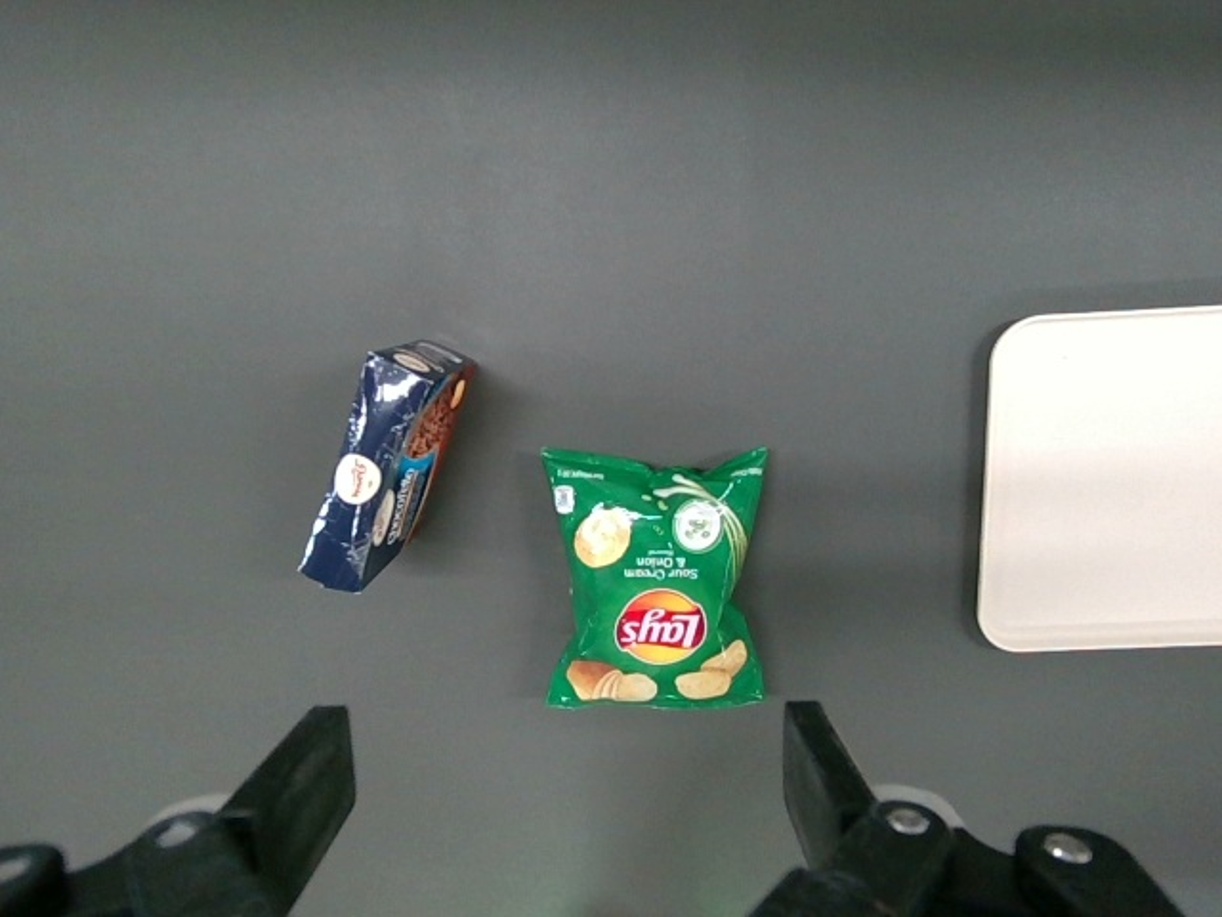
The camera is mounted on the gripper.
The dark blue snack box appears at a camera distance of 18in.
